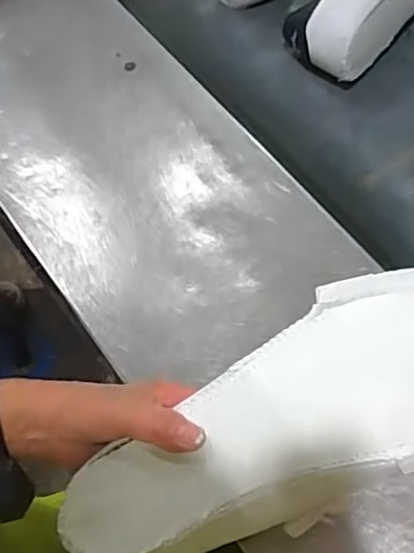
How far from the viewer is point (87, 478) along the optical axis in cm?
37.6

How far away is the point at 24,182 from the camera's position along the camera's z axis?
634 mm

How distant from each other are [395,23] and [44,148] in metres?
0.403

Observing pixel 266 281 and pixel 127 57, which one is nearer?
pixel 266 281

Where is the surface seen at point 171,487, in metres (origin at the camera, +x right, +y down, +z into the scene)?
(-0.021, 0.125, 0.356)

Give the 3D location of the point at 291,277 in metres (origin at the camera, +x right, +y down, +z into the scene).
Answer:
(0.075, 0.002, 0.542)

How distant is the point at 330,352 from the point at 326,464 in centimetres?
6.4

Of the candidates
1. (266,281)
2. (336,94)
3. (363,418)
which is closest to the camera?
(363,418)

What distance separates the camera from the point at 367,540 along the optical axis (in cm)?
42.6

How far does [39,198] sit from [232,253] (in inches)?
7.88

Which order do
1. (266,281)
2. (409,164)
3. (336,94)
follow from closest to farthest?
(266,281)
(409,164)
(336,94)

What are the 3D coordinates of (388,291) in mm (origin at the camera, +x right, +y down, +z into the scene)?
(107, 9, 352)

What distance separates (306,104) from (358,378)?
426 millimetres

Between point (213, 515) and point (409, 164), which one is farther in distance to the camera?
point (409, 164)

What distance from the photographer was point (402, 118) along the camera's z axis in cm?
66.9

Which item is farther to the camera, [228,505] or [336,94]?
[336,94]

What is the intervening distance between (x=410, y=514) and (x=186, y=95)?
0.470m

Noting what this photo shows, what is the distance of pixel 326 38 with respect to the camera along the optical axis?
2.157 feet

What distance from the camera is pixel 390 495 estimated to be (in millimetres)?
438

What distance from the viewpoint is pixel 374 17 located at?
25.78 inches

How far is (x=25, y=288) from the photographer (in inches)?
55.02

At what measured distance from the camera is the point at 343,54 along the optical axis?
2.149 ft
